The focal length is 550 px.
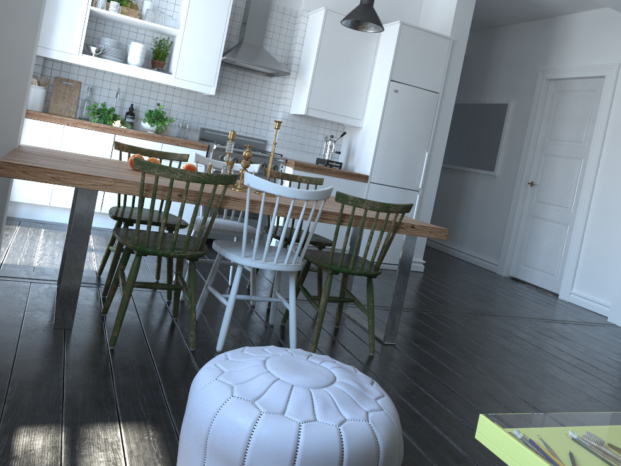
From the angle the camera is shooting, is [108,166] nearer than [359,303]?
Yes

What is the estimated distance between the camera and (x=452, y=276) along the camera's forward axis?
592 centimetres

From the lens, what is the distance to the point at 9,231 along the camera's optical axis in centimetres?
402

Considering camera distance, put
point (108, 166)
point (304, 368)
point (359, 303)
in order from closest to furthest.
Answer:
point (304, 368)
point (108, 166)
point (359, 303)

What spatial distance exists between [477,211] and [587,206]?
1637 millimetres

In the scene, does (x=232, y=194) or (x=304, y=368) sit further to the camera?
(x=232, y=194)

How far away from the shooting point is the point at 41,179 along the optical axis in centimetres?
222

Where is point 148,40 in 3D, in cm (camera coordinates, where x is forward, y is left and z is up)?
(500, 152, 179)

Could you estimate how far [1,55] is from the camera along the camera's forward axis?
8.79 feet

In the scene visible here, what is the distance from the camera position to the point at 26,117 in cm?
430

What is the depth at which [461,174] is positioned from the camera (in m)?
7.49

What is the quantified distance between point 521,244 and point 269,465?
19.0 ft

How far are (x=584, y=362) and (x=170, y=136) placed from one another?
11.9ft

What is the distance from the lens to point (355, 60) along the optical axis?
5.30 m

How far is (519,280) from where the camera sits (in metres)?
6.70

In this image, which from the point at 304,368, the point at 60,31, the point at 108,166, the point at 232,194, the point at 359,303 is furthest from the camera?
the point at 60,31

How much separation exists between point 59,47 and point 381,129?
2915mm

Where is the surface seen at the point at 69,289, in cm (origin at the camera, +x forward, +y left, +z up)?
(250, 107, -25)

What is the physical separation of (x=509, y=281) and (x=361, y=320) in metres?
3.35

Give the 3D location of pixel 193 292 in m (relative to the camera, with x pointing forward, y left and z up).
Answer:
(2.58, 0.54, -0.27)

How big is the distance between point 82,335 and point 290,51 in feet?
12.7

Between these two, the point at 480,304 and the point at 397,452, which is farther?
the point at 480,304

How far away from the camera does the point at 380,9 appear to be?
5705mm
